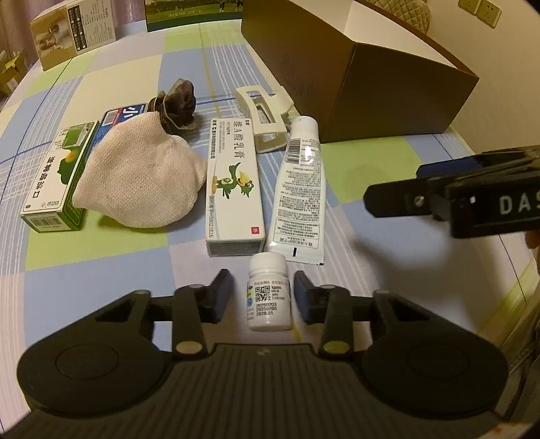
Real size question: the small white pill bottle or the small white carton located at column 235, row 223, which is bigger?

The small white carton.

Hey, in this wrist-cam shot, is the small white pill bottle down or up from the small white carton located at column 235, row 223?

Down.

